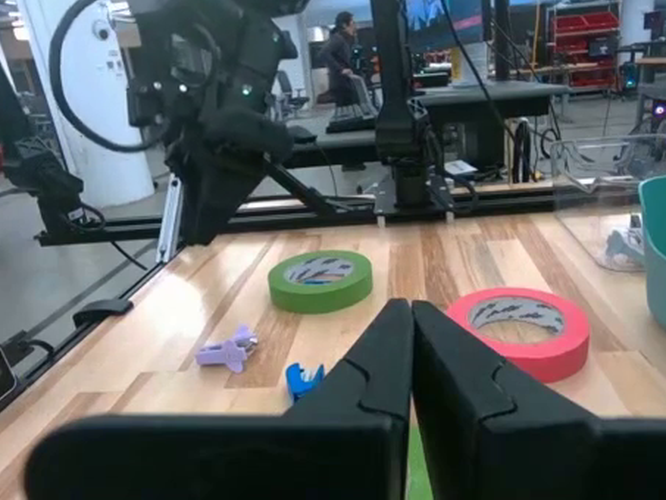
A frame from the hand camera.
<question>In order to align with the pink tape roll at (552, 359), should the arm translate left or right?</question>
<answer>Right.</answer>
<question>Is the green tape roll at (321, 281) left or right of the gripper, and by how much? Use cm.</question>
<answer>6.1 cm to the left.</answer>
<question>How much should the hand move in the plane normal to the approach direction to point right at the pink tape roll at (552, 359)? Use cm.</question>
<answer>13.0 cm to the right, 15.8 cm down.</answer>
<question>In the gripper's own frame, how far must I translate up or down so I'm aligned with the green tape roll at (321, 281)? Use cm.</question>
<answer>17.5 cm down.</answer>
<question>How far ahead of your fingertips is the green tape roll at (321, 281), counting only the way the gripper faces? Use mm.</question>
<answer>379 mm.</answer>
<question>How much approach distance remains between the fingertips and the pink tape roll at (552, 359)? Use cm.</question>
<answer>20.9 cm.</answer>
